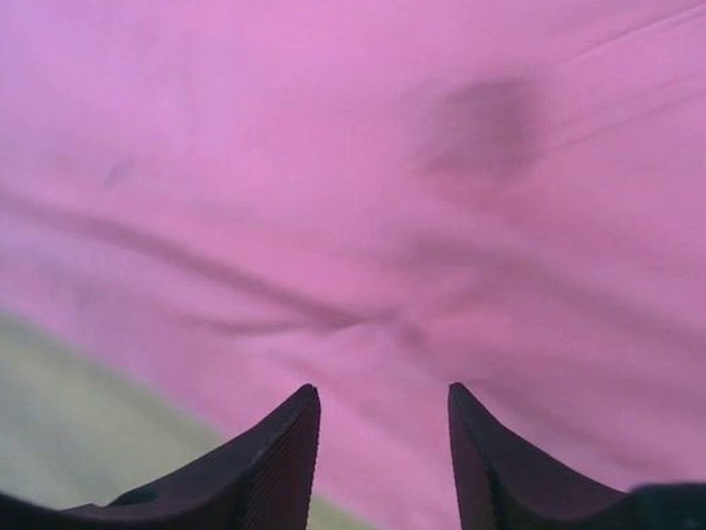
Forward distance along the gripper's pointing direction, fingertips to the pink cloth at (x=412, y=202)?
a. 3.8 in
b. 6.0 in
Answer: a. 3.8 in
Test item: indicate whether the pink cloth at (x=412, y=202) is located left or right of the gripper.
a. left
b. right
Answer: b. right
